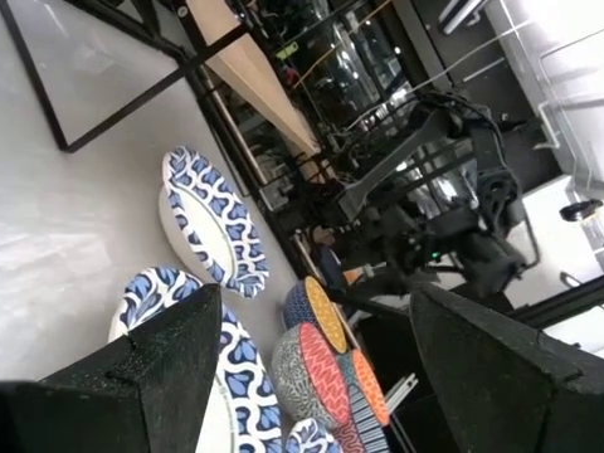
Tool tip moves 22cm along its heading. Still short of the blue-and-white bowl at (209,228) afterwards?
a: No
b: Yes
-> b
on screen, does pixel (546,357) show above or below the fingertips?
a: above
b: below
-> b
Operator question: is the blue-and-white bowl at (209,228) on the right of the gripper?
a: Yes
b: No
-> b
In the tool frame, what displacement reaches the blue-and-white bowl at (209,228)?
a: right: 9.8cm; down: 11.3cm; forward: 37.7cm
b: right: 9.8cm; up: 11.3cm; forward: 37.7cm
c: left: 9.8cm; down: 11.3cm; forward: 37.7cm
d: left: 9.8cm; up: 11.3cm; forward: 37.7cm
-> c
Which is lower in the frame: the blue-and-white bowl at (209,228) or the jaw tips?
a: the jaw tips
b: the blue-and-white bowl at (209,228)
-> a
